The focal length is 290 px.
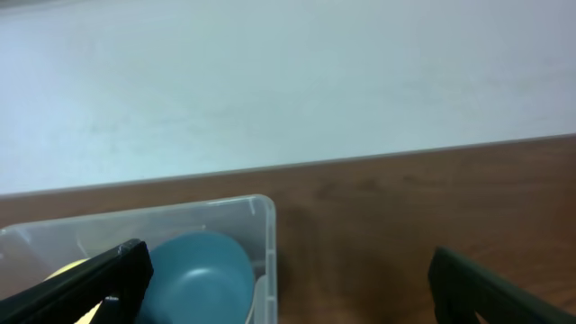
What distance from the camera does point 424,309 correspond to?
1.219 feet

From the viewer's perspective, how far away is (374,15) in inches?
17.77

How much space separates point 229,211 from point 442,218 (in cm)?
34.5

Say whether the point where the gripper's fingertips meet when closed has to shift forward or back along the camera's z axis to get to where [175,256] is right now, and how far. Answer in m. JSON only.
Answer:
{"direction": "forward", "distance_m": 0.298}

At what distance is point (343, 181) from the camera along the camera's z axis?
58.0 centimetres

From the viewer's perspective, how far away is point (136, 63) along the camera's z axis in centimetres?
49.7

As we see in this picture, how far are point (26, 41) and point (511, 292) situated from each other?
0.675 meters

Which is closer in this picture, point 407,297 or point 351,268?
point 407,297

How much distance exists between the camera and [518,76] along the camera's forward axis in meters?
0.514

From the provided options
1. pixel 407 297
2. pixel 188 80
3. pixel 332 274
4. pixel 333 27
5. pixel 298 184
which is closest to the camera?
pixel 407 297

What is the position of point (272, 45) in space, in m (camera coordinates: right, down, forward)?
(-0.021, -0.188, 0.475)

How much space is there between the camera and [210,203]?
38.2cm

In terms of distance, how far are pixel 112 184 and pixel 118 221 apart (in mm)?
329

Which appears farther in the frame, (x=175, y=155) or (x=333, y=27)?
(x=175, y=155)

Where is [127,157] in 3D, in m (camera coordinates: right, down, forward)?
(-0.337, -0.008, 0.620)

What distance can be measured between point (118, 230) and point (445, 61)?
22.89 inches

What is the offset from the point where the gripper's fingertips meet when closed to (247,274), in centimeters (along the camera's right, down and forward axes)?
(-4.5, 10.3, 25.8)

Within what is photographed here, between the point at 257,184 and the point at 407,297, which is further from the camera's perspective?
the point at 257,184

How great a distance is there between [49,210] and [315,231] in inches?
23.60

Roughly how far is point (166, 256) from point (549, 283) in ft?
1.641

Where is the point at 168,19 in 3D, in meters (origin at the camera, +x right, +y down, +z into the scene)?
(-0.182, -0.221, 0.454)

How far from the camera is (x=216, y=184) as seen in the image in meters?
0.630

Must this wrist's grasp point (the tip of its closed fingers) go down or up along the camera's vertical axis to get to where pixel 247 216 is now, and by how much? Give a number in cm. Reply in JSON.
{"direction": "down", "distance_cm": 4.0}

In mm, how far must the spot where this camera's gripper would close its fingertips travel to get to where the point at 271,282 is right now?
220

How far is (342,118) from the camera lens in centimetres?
55.6

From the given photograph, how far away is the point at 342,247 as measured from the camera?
0.462 meters

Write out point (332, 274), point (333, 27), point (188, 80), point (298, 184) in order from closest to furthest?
point (332, 274) → point (333, 27) → point (188, 80) → point (298, 184)
